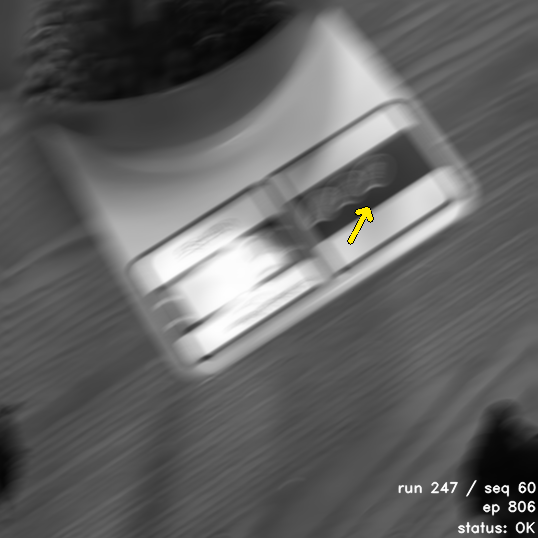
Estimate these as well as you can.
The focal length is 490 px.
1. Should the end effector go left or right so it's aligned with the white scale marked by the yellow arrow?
Right
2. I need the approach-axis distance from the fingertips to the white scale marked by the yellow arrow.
13.6 centimetres
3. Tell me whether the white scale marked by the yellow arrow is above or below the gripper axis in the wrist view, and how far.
0.1 centimetres up
